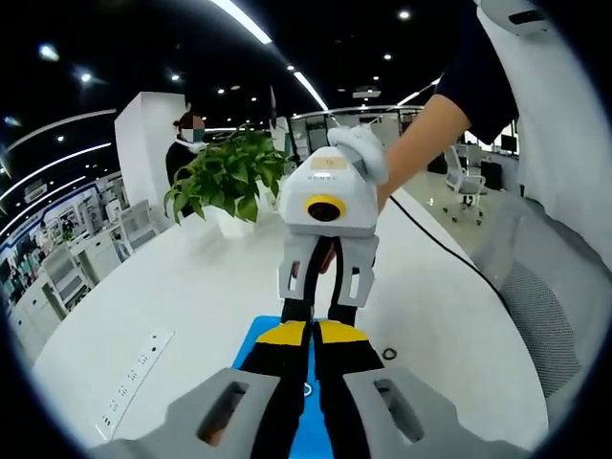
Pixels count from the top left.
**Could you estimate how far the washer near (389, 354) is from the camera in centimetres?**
20.6

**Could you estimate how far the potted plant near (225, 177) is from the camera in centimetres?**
48.6

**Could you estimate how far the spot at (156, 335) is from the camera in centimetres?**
25.9

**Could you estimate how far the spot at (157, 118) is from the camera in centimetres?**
212.0

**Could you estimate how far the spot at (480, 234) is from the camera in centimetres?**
167.3

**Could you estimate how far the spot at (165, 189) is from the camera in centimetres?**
246.0

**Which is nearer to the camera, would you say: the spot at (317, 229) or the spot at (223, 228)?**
spot at (317, 229)

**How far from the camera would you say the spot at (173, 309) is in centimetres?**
33.1

